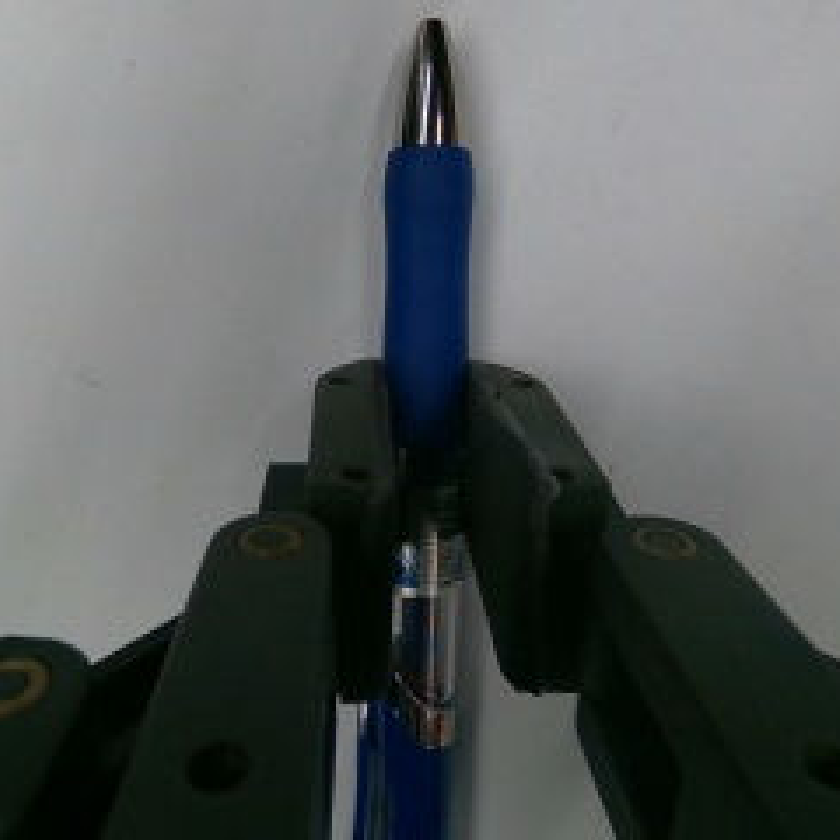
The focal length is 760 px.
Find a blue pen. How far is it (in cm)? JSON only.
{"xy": [407, 726], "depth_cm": 9.7}
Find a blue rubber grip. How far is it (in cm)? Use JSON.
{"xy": [428, 173], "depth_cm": 8.7}
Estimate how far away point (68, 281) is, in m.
0.116
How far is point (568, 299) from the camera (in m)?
0.106
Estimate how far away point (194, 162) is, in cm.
11.0
